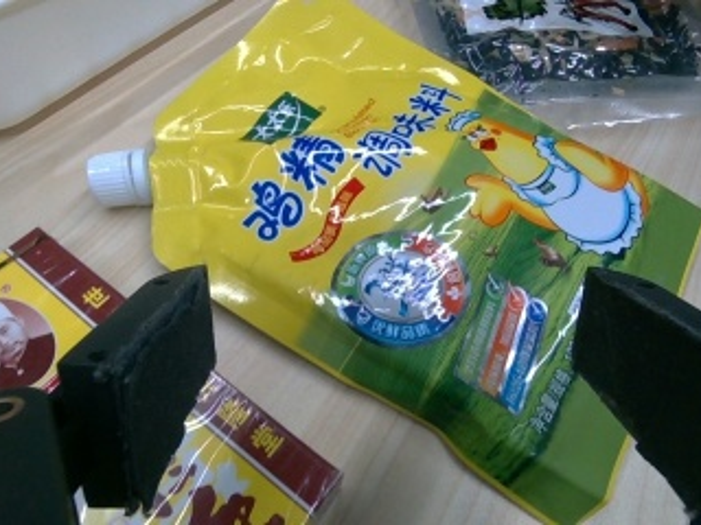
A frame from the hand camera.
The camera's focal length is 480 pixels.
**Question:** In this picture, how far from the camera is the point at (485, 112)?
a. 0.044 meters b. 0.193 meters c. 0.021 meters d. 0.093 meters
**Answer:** b.

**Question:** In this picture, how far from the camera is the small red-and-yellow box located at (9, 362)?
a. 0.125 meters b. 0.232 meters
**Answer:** a.

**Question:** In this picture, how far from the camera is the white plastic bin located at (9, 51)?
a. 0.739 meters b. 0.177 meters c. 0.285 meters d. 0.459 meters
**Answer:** b.

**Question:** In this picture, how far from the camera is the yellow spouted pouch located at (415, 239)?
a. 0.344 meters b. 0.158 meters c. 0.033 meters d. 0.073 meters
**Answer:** b.

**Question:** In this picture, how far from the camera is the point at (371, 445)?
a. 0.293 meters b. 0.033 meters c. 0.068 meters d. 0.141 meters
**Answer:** d.

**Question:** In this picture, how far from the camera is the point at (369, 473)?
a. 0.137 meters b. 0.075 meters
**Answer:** a.

